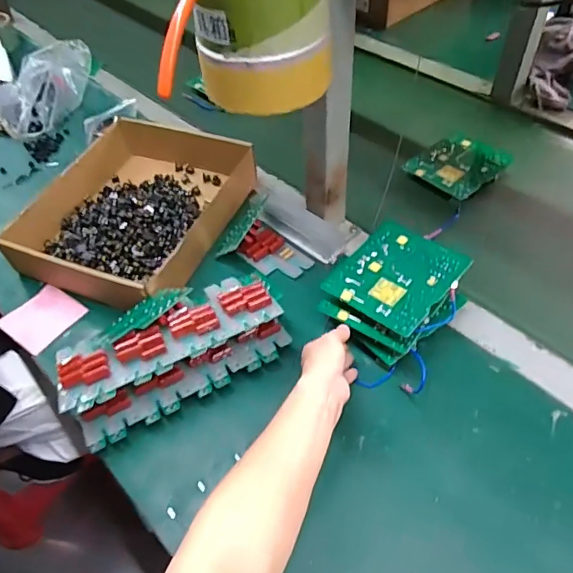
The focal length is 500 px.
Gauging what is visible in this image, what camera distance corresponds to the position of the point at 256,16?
418mm

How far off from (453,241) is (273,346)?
12.28 inches

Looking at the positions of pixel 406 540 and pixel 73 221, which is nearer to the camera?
pixel 406 540

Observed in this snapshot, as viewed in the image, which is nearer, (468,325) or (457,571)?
(457,571)

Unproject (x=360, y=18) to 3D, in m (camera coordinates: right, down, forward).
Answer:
(0.160, -0.583, 1.118)

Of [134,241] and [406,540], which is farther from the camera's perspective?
[134,241]

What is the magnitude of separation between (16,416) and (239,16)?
686 millimetres

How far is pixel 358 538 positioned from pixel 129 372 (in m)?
0.273

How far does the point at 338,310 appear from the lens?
56.8 centimetres

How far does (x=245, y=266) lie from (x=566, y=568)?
19.25 inches

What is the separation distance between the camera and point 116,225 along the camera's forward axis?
69.1 cm

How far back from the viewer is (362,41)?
1015 mm

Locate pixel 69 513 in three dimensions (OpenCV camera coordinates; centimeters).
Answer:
(-53.0, 55.5, 119.3)

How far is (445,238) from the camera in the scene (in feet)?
2.323

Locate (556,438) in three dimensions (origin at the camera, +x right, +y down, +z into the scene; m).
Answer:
(0.272, 0.154, 0.509)

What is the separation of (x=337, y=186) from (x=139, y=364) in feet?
1.115

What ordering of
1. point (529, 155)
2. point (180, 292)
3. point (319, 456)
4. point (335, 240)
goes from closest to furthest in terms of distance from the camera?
point (319, 456)
point (180, 292)
point (335, 240)
point (529, 155)

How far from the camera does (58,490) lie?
1.146 metres

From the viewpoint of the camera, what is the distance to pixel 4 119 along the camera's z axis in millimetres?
919

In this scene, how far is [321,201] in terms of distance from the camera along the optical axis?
67.2cm

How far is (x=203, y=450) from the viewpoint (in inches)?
20.68

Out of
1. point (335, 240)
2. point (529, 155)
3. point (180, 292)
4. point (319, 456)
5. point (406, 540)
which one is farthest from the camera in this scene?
point (529, 155)

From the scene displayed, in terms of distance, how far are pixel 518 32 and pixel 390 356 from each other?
1.953 feet
